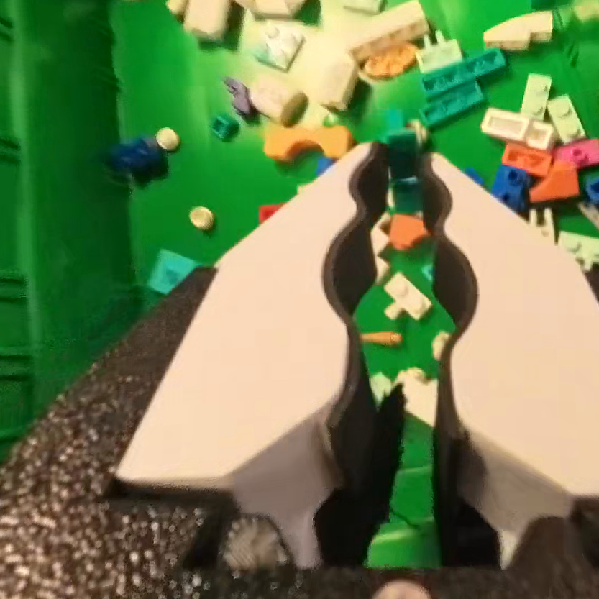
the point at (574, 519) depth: 2.4 in
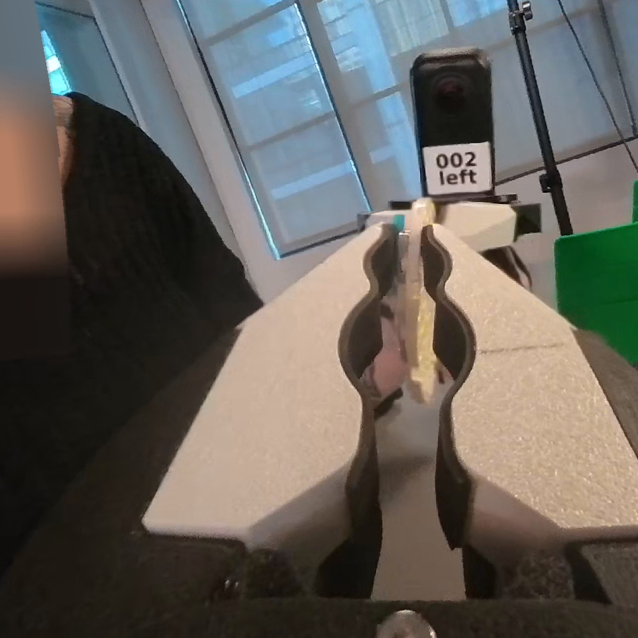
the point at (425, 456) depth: 13.8 in
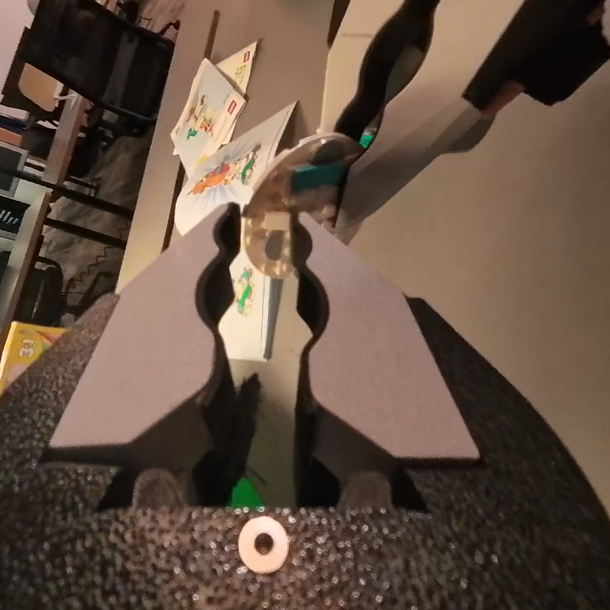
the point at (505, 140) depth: 8.9 in
